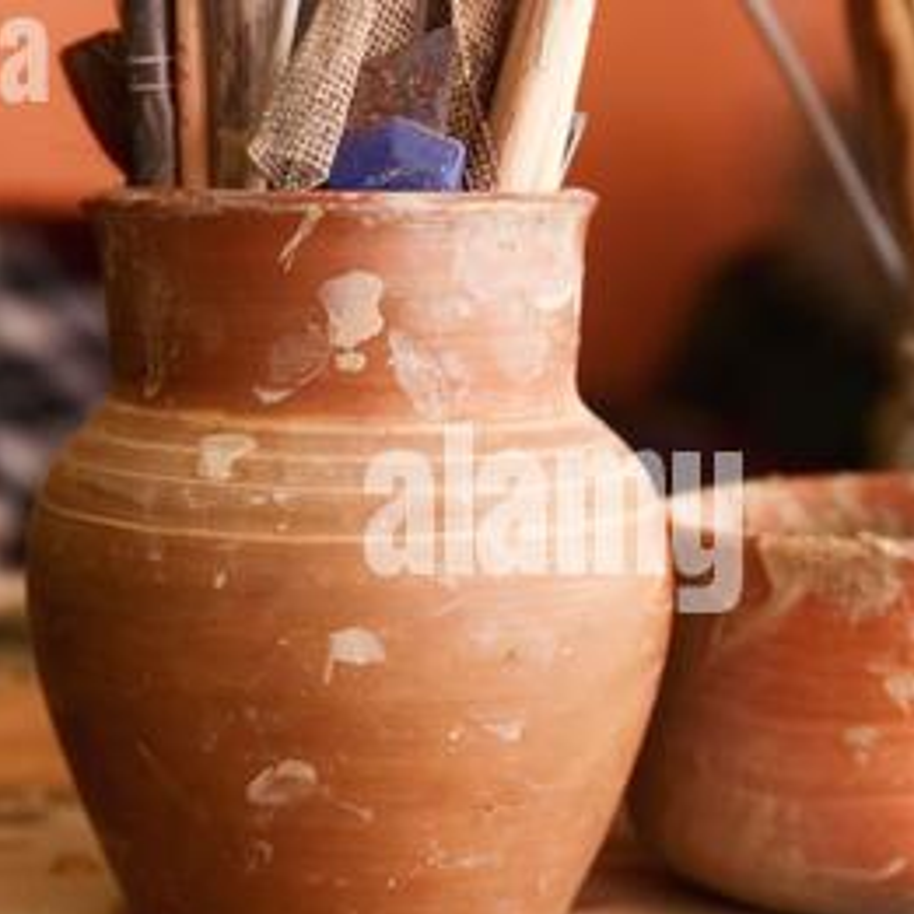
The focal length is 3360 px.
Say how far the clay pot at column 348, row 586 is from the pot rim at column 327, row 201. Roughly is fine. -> 8 centimeters.
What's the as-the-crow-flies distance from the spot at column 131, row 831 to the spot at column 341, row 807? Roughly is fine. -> 5 centimeters.
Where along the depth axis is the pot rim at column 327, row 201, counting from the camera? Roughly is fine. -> 69 centimeters.
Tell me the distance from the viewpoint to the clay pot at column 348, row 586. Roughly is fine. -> 69 centimeters.
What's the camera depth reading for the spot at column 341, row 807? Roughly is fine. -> 70 centimeters.
